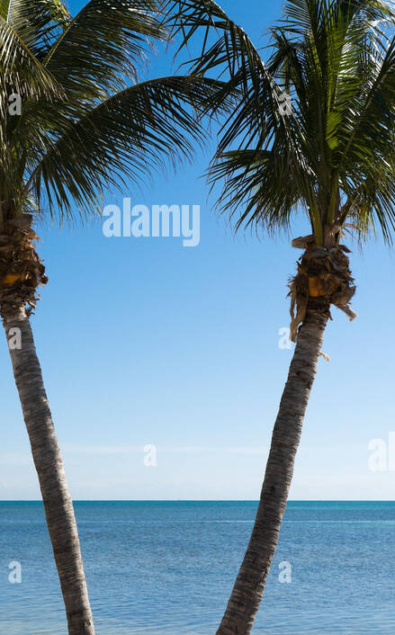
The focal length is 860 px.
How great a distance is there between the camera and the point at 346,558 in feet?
136

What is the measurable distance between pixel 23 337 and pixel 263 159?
3133 millimetres

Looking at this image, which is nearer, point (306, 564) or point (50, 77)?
point (50, 77)

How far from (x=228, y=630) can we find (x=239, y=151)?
15.4ft

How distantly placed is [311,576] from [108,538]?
2882cm

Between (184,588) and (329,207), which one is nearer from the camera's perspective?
(329,207)

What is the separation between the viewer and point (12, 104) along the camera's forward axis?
7877 mm

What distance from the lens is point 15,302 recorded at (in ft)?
26.3

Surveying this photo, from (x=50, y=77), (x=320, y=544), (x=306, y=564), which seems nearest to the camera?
(x=50, y=77)

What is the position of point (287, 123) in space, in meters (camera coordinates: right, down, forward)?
(0.84, -1.83, 8.00)

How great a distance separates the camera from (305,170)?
8198 mm

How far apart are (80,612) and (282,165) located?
14.7 feet

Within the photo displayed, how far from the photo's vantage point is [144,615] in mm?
20502

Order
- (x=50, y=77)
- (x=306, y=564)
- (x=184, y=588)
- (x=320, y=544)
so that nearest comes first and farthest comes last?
(x=50, y=77) → (x=184, y=588) → (x=306, y=564) → (x=320, y=544)

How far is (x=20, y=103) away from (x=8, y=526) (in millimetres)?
76399

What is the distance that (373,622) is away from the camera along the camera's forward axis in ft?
65.3

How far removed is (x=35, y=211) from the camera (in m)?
8.99

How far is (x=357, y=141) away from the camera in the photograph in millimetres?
8043

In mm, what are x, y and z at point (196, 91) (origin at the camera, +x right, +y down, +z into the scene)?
(-8, -2213, 8248)

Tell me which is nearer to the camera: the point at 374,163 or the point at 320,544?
the point at 374,163

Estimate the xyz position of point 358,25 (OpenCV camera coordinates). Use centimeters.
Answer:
(161, -292, 848)

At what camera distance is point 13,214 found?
8.14 meters

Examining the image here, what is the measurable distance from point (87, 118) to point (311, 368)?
3.26 metres
